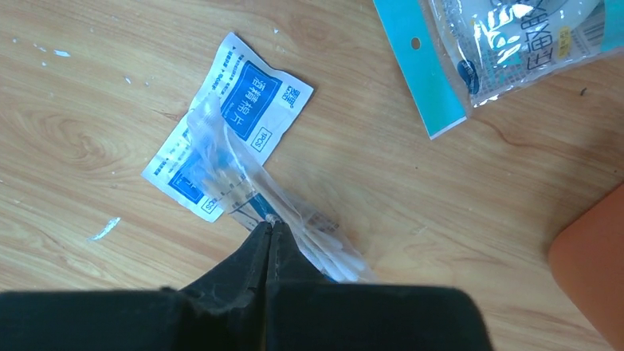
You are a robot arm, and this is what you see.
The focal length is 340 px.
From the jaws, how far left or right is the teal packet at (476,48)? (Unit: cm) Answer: right: 8.6 cm
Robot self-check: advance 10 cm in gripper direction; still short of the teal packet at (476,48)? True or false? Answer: false
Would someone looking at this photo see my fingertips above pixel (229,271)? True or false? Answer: true
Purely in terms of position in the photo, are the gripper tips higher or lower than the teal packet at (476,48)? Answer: lower
